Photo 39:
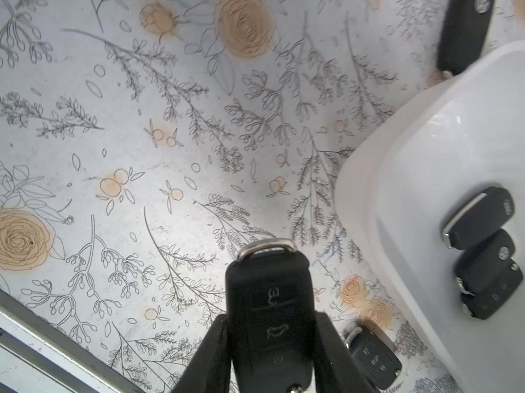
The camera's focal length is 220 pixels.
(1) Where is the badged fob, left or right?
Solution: Right.
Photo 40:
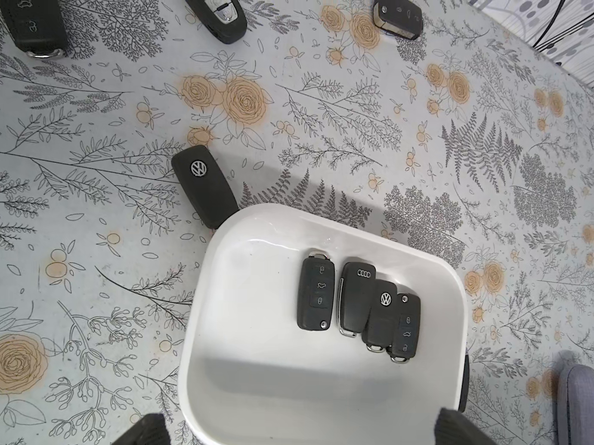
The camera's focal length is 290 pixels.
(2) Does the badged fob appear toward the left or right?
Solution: Left.
